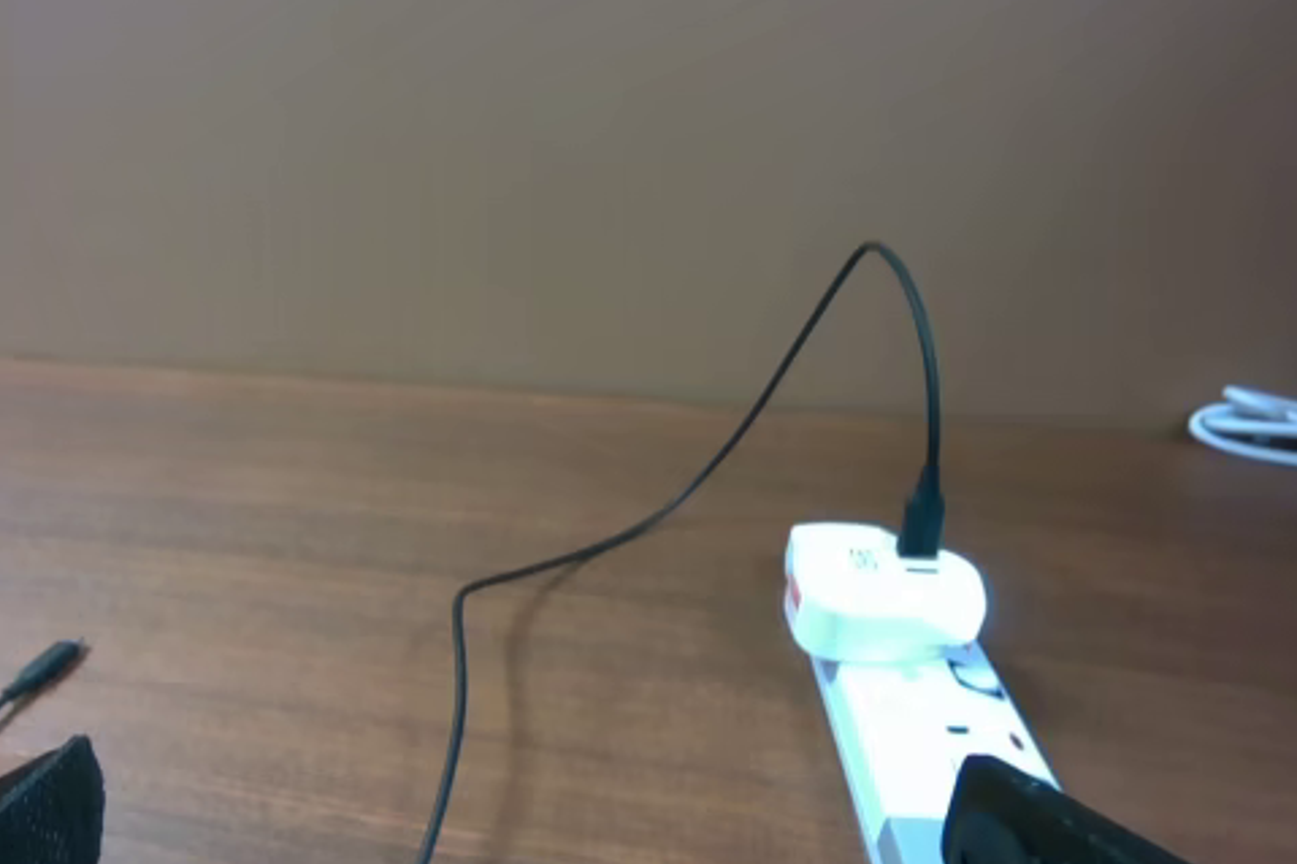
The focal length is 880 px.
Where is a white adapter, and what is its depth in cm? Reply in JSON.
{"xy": [886, 613], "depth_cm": 31.9}
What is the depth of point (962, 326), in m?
0.559
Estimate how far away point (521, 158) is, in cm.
55.5
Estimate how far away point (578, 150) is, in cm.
54.7
